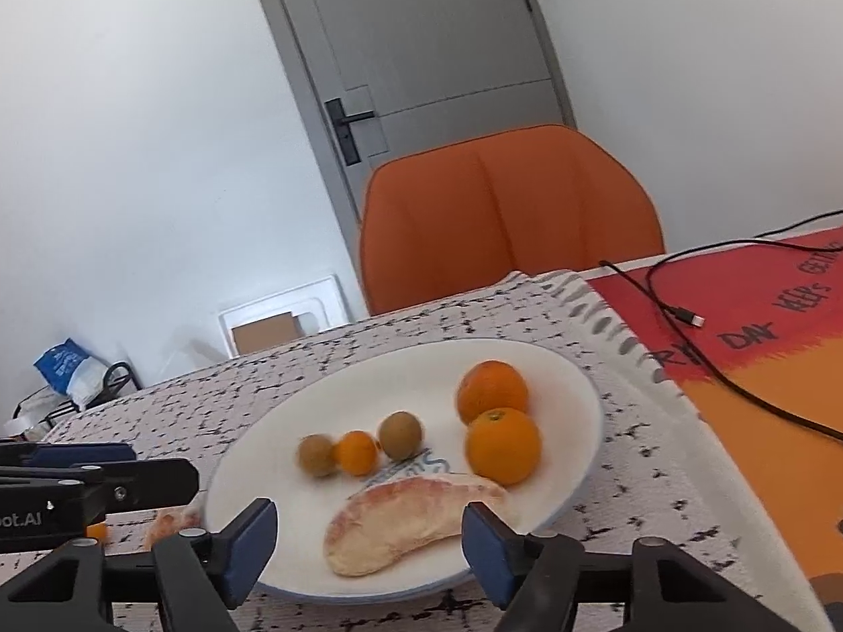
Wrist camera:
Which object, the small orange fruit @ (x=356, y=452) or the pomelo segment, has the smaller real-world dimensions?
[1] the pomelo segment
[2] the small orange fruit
2
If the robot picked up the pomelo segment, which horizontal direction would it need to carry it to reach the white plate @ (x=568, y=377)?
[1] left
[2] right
2
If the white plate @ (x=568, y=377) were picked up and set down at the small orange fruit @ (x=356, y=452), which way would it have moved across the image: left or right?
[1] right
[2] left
2
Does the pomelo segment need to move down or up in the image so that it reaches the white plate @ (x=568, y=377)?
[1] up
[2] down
1
